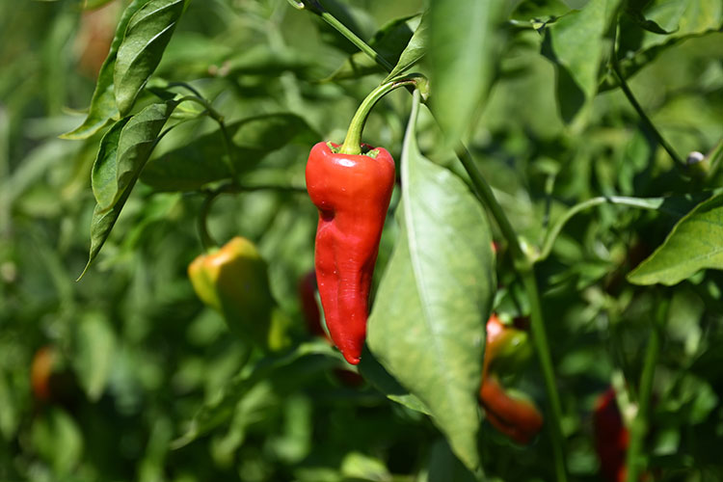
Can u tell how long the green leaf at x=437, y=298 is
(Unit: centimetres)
15.7

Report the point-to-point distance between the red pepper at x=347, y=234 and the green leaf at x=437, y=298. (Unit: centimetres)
9.2

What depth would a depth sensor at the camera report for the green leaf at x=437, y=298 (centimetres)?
46.2

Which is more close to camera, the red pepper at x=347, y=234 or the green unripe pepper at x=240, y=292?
red pepper

